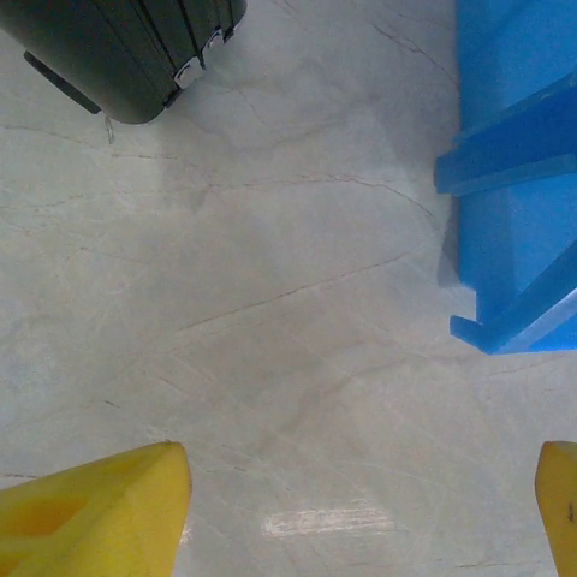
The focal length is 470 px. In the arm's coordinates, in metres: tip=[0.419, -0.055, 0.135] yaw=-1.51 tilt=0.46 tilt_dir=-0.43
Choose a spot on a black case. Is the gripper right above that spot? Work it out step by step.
Black case: at (120, 57)
Going straight down, the gripper lands at: (301, 358)
Error right in the image ≈ -0.050 m
Error up in the image ≈ 0.092 m
Image right, in the arm's axes = (cos(yaw), sin(yaw)) = (cos(-1.51), sin(-1.51)) = (0.061, -0.998)
Image up, in the arm's axes = (-sin(yaw), cos(yaw)) = (0.998, 0.061)
Move = error right × image right + error up × image up = -0.050 × (0.061, -0.998) + 0.092 × (0.998, 0.061) = (0.089, 0.056) m
New position = tip + move = (0.419, -0.055) + (0.089, 0.056) = (0.508, 0.001) m
Distance to move = √(0.089² + 0.056²) = 0.105 m
Lined up (within 0.02 m)? 0.105 ≥ 0.02, so no
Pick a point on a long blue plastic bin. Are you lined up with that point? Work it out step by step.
Long blue plastic bin: at (551, 171)
Going straight down, the gripper lands at: (301, 358)
Error right in the image ≈ 0.052 m
Error up in the image ≈ 0.063 m
Image right, in the arm's axes = (cos(yaw), sin(yaw)) = (cos(-1.51), sin(-1.51)) = (0.061, -0.998)
Image up, in the arm's axes = (-sin(yaw), cos(yaw)) = (0.998, 0.061)
Move = error right × image right + error up × image up = 0.052 × (0.061, -0.998) + 0.063 × (0.998, 0.061) = (0.066, -0.048) m
New position = tip + move = (0.419, -0.055) + (0.066, -0.048) = (0.485, -0.103) m
Distance to move = √(0.066² + (-0.048)²) = 0.082 m
Lined up (within 0.02 m)? 0.082 ≥ 0.02, so no
